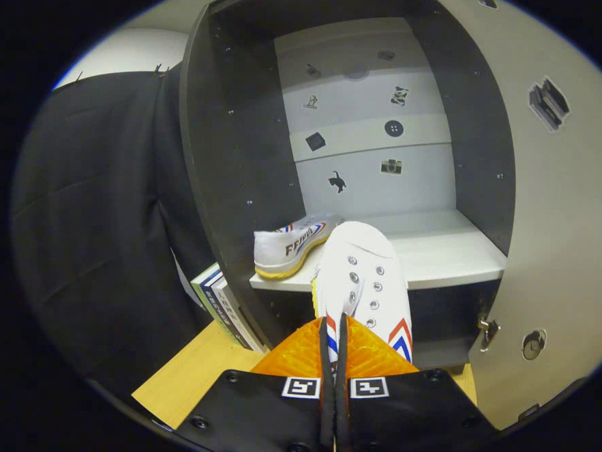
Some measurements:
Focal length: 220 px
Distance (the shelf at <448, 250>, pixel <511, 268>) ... 10.1 cm
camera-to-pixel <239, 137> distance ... 30.3 cm
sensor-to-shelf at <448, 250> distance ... 24.6 cm
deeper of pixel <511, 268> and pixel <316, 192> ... Pixel <316, 192>
